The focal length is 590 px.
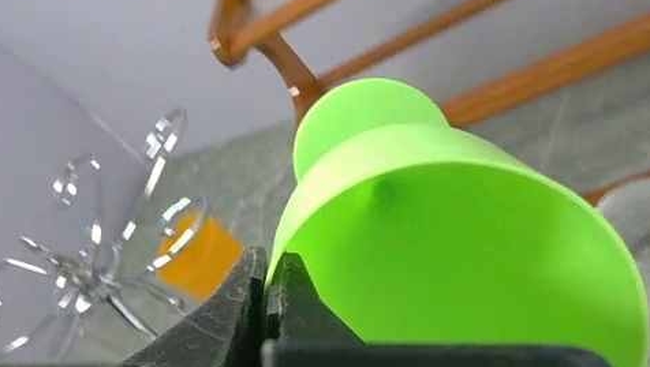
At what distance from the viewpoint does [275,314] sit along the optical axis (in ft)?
0.32

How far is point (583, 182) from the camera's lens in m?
0.59

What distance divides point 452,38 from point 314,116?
36.5 cm

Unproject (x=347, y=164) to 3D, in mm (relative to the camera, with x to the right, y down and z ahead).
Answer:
(5, -5, 149)

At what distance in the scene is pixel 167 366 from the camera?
0.07 meters

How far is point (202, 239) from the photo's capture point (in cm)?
64.7

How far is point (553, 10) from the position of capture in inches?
21.01

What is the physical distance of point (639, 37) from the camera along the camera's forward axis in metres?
0.46

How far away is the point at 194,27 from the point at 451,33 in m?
0.40

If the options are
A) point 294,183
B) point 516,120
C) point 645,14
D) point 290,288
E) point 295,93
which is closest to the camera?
point 290,288

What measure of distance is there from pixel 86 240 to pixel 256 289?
97.4cm

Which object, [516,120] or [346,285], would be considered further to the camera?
[516,120]

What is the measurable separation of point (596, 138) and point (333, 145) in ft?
1.45

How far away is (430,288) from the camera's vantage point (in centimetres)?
17.9

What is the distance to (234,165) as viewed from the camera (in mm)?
961

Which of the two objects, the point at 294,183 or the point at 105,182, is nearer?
the point at 294,183

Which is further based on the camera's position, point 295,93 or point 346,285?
point 295,93

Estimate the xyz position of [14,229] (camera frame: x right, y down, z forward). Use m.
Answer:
(-0.487, 0.073, 0.899)

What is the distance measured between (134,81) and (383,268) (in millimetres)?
862

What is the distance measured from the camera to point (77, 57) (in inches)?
36.99

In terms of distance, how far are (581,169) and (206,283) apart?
15.44 inches

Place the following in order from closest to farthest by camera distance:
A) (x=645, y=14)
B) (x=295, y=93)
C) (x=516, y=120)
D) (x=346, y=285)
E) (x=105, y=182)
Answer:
1. (x=346, y=285)
2. (x=645, y=14)
3. (x=295, y=93)
4. (x=516, y=120)
5. (x=105, y=182)

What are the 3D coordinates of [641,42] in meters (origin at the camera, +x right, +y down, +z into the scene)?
(0.246, -0.110, 0.473)
